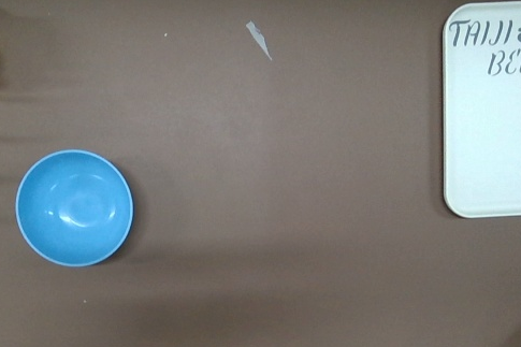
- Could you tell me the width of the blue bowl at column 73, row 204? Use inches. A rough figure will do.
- Approximately 5 in.
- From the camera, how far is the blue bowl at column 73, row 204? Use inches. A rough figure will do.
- Somewhere near 20 in.
